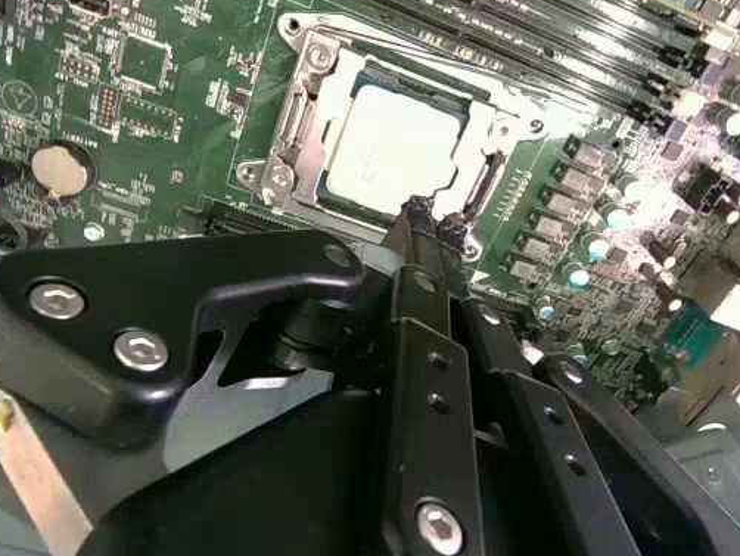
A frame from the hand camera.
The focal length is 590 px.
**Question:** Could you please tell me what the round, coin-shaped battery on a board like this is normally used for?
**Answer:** Keeping the clock and settings powered.

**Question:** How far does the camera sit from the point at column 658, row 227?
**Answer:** I'd estimate 23.5 cm.

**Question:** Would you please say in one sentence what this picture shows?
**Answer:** The picture shows a black robotic gripper working near a processor on a green computer motherboard.

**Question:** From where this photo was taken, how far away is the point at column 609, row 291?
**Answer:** About 25.0 cm.

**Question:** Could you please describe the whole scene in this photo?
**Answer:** A black robotic gripper reaches over a green circuit board, with its fingertips close to a processor in a metal socket frame. Memory slots run along the top right, and a round coin-cell battery sits on the left side of the board. Many small electronic components are spread across the board, and the right side is brightly lit.

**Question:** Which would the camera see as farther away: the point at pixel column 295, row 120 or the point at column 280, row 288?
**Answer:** That's the point at pixel column 295, row 120.

